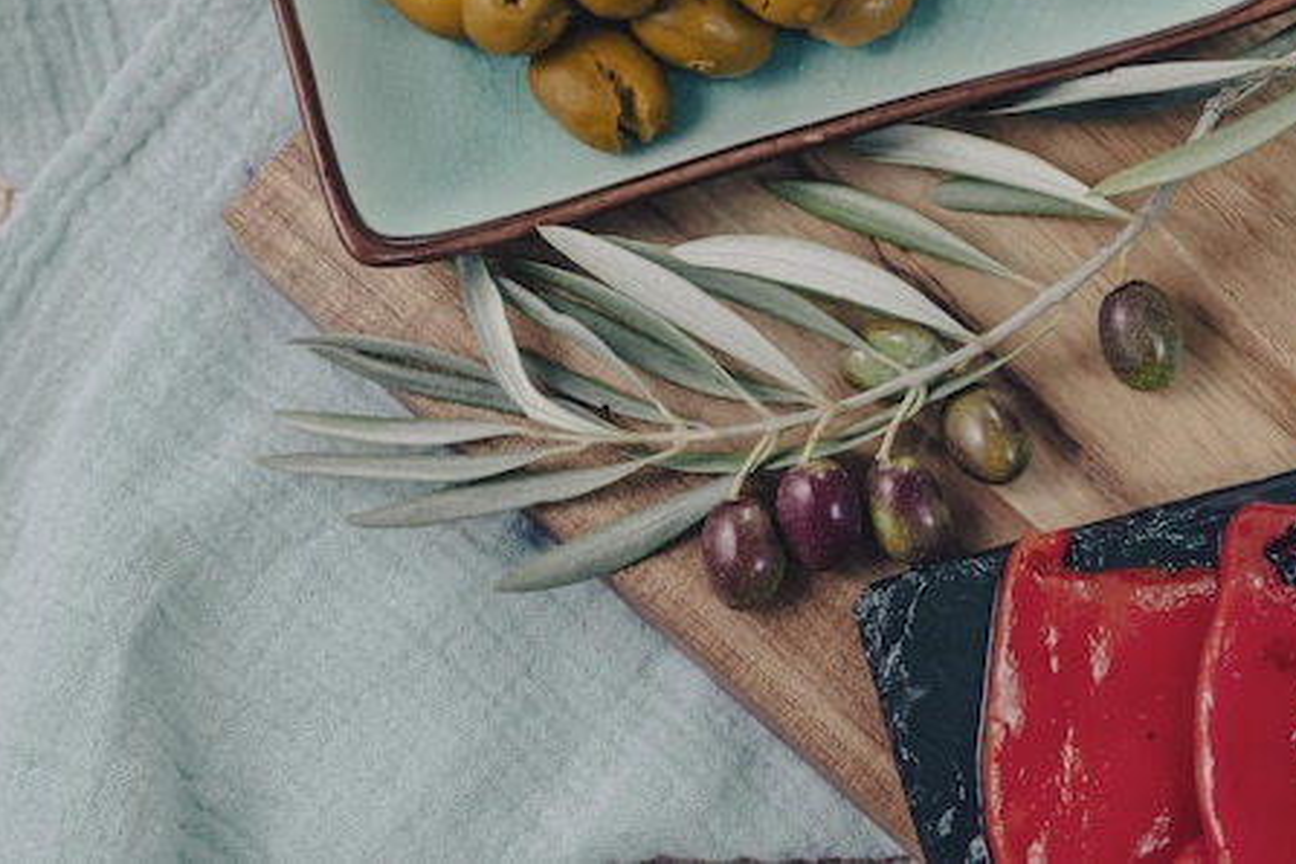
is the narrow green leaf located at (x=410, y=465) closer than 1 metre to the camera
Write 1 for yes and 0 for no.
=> 1
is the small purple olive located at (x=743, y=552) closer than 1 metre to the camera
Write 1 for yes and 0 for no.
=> 1
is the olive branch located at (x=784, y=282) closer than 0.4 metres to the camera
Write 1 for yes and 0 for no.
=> 0
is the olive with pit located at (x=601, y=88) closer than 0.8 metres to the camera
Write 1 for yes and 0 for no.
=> 1
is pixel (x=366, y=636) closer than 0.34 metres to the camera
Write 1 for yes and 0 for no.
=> 0
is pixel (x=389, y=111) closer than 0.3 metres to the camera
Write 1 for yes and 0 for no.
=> 0
